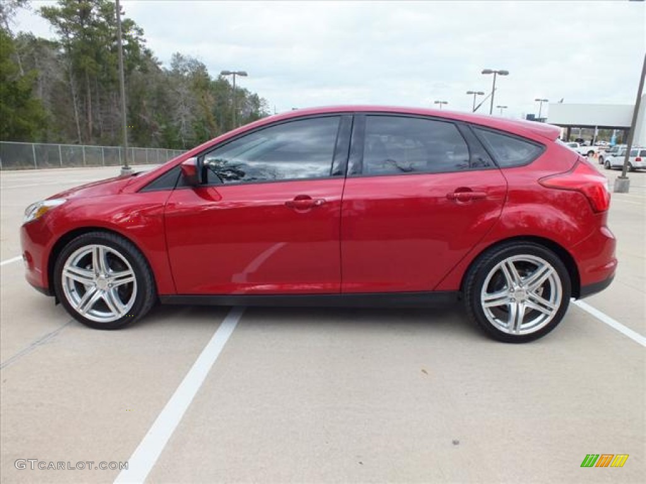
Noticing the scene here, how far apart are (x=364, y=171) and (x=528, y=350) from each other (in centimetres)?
178

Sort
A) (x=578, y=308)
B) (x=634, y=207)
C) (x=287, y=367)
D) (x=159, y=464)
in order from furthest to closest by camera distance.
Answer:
(x=634, y=207) → (x=578, y=308) → (x=287, y=367) → (x=159, y=464)

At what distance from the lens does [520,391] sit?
279 centimetres

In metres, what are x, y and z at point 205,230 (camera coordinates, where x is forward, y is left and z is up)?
(3.36, 0.86, 0.08)

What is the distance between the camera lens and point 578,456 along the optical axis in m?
2.24

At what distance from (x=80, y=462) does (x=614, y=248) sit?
3727 mm

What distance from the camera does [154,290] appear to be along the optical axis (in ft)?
11.7

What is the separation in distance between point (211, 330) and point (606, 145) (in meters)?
77.5

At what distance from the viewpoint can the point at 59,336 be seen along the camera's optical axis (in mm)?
3498

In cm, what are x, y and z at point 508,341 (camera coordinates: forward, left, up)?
(344, -139, -75)

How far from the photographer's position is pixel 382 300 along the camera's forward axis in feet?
11.2

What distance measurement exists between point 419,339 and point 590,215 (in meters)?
1.51

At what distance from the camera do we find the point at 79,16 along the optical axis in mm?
49562

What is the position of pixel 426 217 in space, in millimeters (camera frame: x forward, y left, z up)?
(3264, -738, 173)

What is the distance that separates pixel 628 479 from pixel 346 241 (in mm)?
2040

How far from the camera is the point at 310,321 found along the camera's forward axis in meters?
3.80

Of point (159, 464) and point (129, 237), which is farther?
point (129, 237)

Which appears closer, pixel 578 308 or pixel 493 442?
pixel 493 442

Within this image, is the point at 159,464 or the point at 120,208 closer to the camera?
the point at 159,464

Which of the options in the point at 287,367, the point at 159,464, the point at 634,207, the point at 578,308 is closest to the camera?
the point at 159,464

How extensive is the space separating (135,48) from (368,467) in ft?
213

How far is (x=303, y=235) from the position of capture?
3.30 meters

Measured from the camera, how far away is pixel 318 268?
3373 mm
